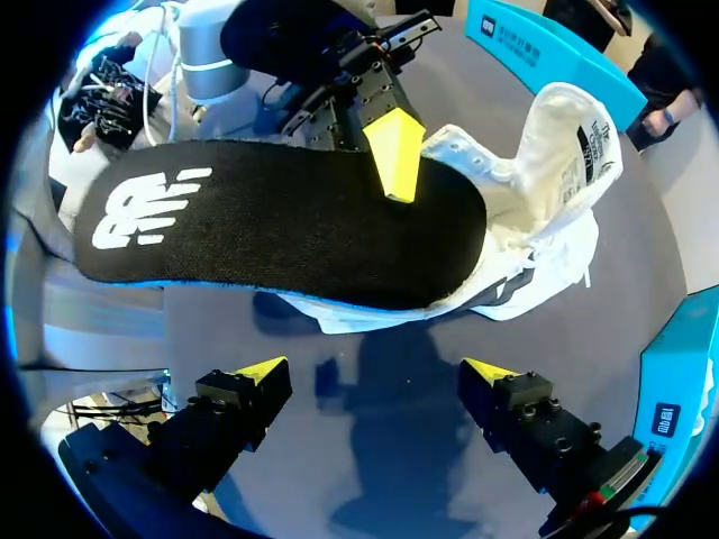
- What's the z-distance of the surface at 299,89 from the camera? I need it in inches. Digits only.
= 4.4
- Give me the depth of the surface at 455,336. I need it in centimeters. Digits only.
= 19.4
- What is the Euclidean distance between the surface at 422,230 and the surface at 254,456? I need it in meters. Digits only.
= 0.282
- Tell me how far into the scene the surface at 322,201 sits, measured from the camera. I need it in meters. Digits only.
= 0.078
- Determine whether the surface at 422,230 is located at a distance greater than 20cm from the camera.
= No
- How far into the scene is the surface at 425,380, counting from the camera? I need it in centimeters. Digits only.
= 18.9
